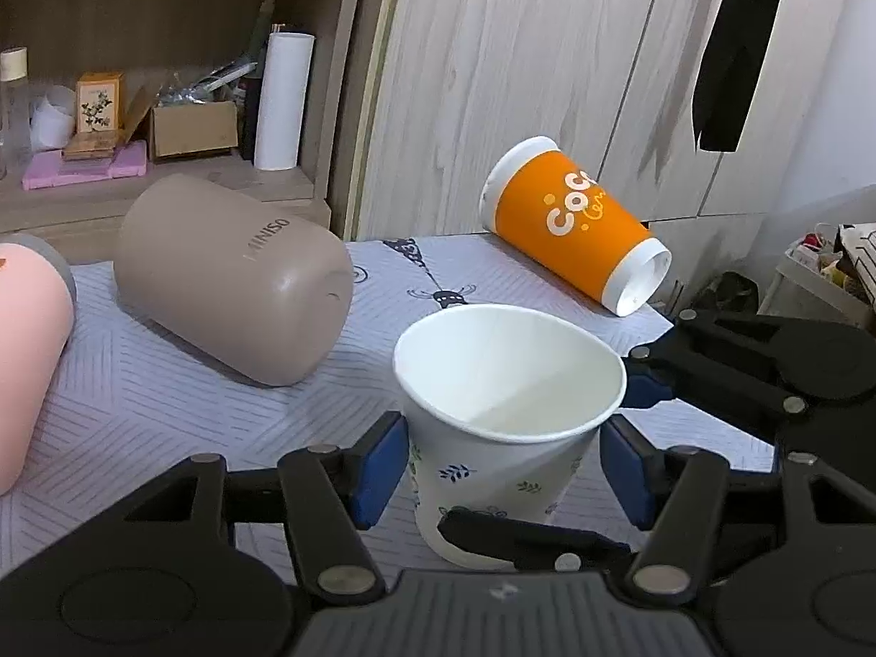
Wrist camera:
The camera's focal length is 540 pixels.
**If you ran a tape measure from the lens to each object, which of the tan tumbler or the orange cup would give the larger reading?
A) the tan tumbler
B) the orange cup**
B

**Were the two exactly the same model, which would appear bigger in this gripper's view, the tan tumbler or the orange cup?
A) the tan tumbler
B) the orange cup**
A

**If the orange cup and the tan tumbler were packed in a box in reverse order from how the photo shows them, which side would the tan tumbler be on, left or right?
A) left
B) right**
B

**Hooking the orange cup and towing it rightward across the picture would take it which way, toward the centre or away from the centre?
A) toward the centre
B) away from the centre**
B

**Nudging the tan tumbler so it sits nearer the image's vertical centre line means moving it which way, right or left?
A) right
B) left**
A

